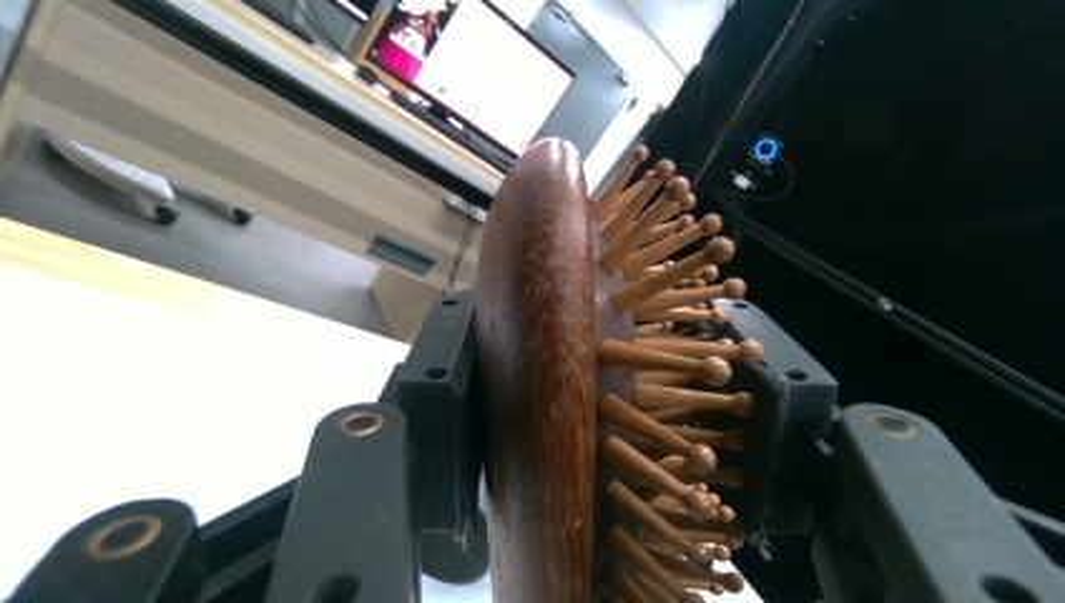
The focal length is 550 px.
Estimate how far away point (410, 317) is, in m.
1.992
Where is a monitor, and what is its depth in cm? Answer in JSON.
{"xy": [453, 54], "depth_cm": 171.7}
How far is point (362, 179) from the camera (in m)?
1.474
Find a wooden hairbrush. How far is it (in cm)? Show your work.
Location: (616, 410)
Edge pixels: (484, 372), (733, 367)
Size in the image = √((733 - 484)² + (372 - 367)²) = 249 px
Actual size ≈ 3.9 cm
Distance = focal length · actual size / size in the image = 550 · 3.9 / 249 = 8.6 cm
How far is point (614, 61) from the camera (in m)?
5.052
